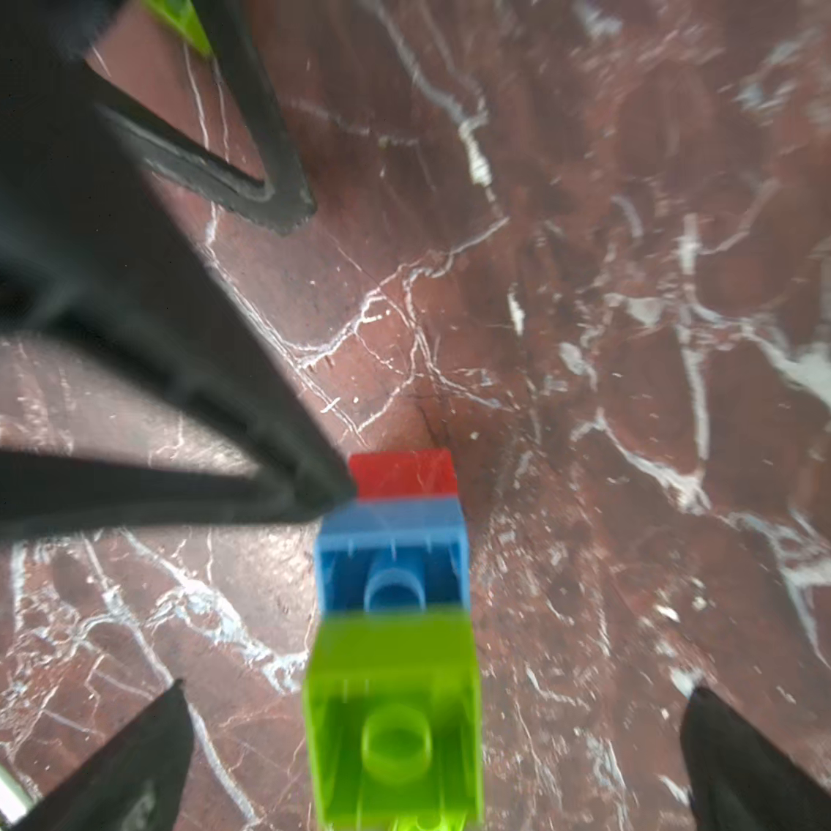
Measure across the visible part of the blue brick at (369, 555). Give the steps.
Physical size ≈ 3.2 cm
Edges: (314, 557), (467, 553)
Size in the image = √((467 − 314)² + (557 − 553)²) = 153 px
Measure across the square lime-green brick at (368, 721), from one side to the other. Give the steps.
Physical size ≈ 3.2 cm
Edges: (306, 724), (479, 718)
Size in the image = √((479 − 306)² + (724 − 718)²) = 173 px
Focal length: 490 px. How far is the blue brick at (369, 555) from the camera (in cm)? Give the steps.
Depth = focal length × physical size / size in the image = 490 × 3.2 / 153 = 10.2 cm
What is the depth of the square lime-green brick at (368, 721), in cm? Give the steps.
Depth = focal length × physical size / size in the image = 490 × 3.2 / 173 = 9.1 cm
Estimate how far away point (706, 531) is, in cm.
21.4
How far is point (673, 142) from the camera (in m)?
0.178
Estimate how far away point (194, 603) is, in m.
0.215
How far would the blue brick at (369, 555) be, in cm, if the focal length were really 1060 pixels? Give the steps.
Depth = focal length × physical size / size in the image = 1060 × 3.2 / 153 = 22.2 cm
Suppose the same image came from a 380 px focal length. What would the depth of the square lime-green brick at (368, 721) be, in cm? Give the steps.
Depth = focal length × physical size / size in the image = 380 × 3.2 / 173 = 7.0 cm
